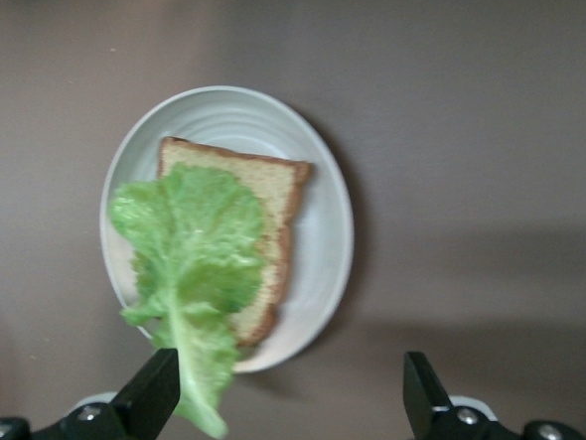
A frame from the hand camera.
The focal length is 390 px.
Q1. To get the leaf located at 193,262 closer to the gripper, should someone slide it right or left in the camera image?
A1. right

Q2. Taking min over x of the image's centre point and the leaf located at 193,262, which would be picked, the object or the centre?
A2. the object

